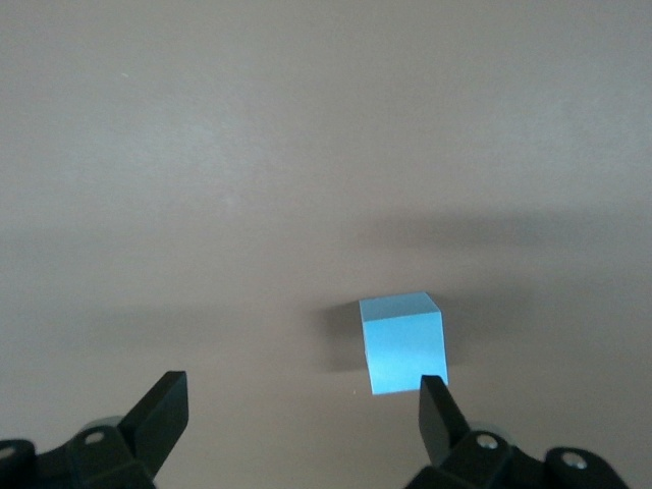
(1) How much lateral travel brings the tool tip in line with the sky-blue block at (401, 325) (centimeters)?
Solution: About 6.6 centimeters to the right, I think.
(2) remaining end effector advance to the sky-blue block at (401, 325) (centimeters)?
Solution: 14.0 centimeters along the approach axis.
